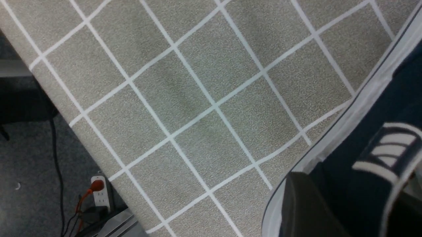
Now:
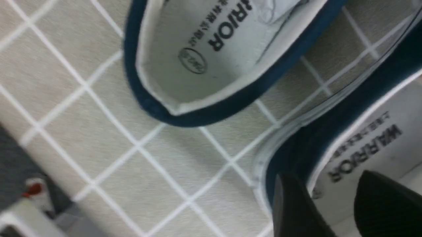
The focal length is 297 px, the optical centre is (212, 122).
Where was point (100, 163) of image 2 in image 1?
out of view
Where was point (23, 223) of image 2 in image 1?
out of view
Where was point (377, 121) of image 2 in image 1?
out of view
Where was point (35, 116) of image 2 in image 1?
[165, 212]
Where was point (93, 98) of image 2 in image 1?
[214, 203]
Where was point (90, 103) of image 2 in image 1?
[211, 207]
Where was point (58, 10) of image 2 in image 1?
[194, 129]
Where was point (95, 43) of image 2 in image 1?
[222, 158]
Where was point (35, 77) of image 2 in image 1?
[169, 181]
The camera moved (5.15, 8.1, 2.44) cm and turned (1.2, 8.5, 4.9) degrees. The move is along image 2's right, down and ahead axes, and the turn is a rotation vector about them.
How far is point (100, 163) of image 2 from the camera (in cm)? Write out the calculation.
Same point in image 1: out of view, so can't triangulate
Depth by eye ≈ 19.7 cm
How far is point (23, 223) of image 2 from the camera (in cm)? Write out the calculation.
Same point in image 1: out of view, so can't triangulate
Depth by eye ≈ 21.0 cm
